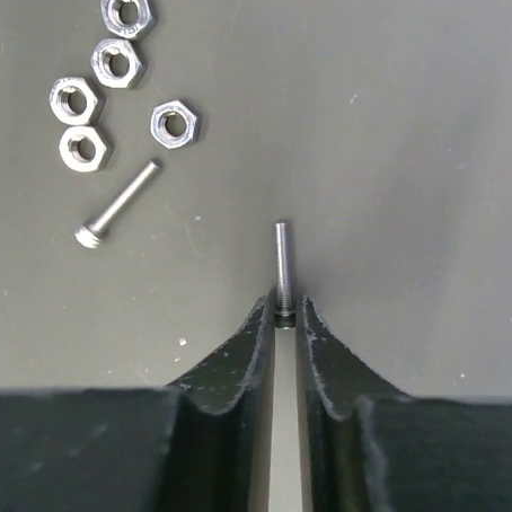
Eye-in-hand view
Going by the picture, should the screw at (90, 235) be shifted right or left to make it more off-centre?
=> left
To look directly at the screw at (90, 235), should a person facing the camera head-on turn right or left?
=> right
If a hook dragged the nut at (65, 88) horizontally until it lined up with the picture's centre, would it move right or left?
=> right
